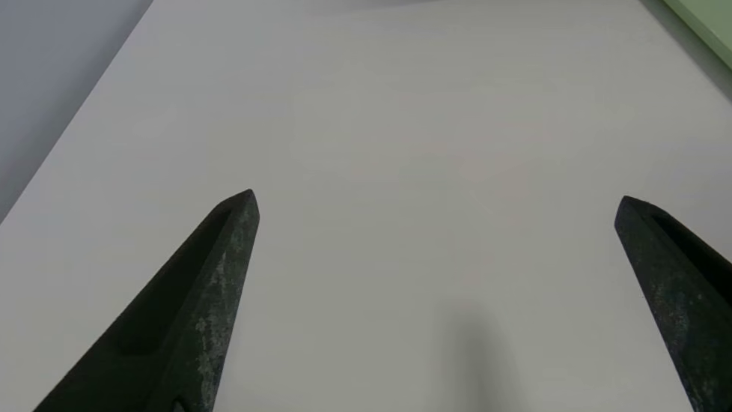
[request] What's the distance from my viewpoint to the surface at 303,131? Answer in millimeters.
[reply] about 296 millimeters
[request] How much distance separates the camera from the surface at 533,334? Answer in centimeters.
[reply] about 17.8 centimeters
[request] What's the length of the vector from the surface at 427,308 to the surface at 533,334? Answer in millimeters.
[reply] about 43 millimeters
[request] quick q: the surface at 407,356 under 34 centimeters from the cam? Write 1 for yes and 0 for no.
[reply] 1
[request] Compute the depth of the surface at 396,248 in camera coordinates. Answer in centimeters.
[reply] about 22.0 centimeters
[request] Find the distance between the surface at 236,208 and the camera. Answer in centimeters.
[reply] about 11.3 centimeters
